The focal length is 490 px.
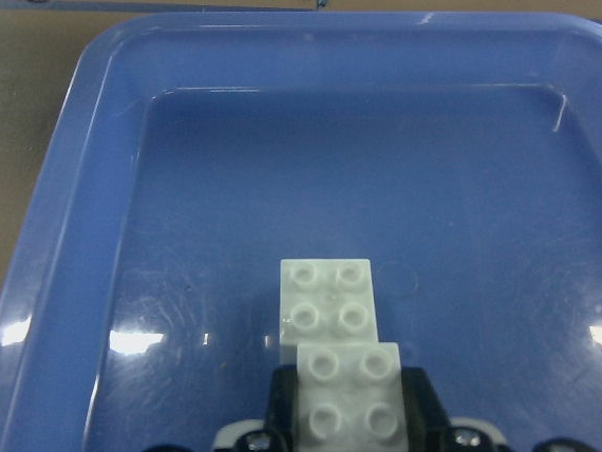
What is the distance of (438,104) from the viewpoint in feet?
0.830

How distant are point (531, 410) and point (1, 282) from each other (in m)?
0.201

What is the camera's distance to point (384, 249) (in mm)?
202

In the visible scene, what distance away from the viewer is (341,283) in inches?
6.68

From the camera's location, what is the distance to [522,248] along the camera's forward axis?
0.203m

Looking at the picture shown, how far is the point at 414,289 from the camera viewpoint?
191 millimetres

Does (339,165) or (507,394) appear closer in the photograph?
(507,394)

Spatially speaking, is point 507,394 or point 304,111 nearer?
point 507,394

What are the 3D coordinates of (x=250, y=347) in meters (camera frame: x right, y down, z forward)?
(-0.018, 0.044, 0.177)

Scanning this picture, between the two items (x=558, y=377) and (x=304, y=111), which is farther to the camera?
(x=304, y=111)

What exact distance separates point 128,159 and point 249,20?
0.090 meters

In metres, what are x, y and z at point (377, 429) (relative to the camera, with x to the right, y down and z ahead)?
(0.022, 0.058, 0.141)

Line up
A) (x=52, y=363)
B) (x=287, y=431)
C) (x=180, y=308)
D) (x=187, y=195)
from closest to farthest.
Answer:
(x=287, y=431), (x=52, y=363), (x=180, y=308), (x=187, y=195)

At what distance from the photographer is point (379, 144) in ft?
0.774

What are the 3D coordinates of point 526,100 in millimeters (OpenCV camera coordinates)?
(119, -66, 256)

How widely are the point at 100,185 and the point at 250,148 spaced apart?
0.069 meters

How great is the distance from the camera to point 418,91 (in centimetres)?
25.8

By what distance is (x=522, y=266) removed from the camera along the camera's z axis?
0.649 ft

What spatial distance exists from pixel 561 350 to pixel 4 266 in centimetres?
21.5

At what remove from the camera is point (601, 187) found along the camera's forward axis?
222mm

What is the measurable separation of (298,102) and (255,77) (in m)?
0.026

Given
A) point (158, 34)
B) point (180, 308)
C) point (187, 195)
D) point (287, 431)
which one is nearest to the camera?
point (287, 431)

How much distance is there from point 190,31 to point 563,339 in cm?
21.2
